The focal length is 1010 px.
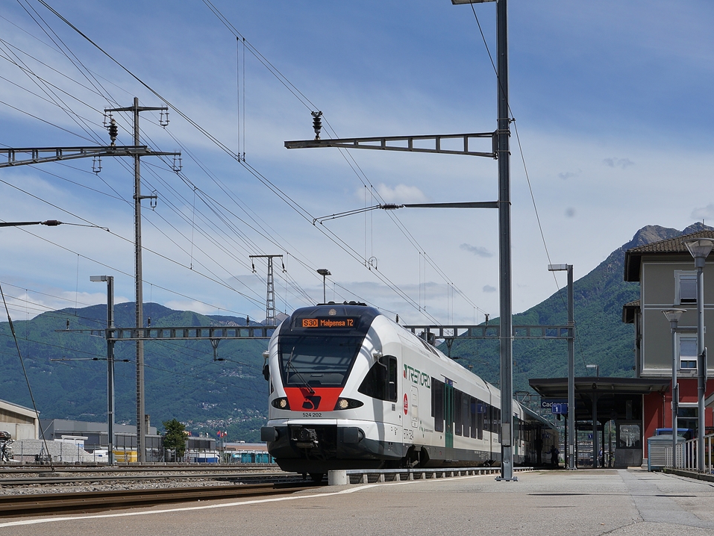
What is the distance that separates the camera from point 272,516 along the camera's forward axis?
28.6 feet

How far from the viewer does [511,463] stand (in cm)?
1899

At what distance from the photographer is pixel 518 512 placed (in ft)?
30.1

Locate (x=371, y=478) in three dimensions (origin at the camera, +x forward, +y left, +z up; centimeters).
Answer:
(1906, -28, -398)

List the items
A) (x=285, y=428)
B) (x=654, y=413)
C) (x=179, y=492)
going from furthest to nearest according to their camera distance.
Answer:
1. (x=654, y=413)
2. (x=285, y=428)
3. (x=179, y=492)

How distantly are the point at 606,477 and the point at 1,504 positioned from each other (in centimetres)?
1451

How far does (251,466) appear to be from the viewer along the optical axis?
128 ft

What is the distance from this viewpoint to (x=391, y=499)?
454 inches

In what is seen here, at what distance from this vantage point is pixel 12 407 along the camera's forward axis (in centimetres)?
7306

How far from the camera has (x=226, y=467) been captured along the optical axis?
34853mm

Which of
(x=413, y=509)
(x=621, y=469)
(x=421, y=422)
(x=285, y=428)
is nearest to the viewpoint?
(x=413, y=509)

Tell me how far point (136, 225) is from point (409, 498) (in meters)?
40.3

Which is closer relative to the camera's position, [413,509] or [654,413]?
[413,509]

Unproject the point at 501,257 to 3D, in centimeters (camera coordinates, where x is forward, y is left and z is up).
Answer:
(1983, -286, 21)

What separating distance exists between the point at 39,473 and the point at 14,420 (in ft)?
175

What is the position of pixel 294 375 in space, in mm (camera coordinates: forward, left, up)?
(19538, 1209, -2083)

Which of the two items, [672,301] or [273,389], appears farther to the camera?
[672,301]

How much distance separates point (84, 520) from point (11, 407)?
6892 centimetres

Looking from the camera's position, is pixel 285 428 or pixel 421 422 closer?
pixel 285 428

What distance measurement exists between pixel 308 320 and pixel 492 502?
370 inches

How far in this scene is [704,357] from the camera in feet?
79.1

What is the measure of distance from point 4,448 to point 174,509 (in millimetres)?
41351

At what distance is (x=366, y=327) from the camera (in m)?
19.9
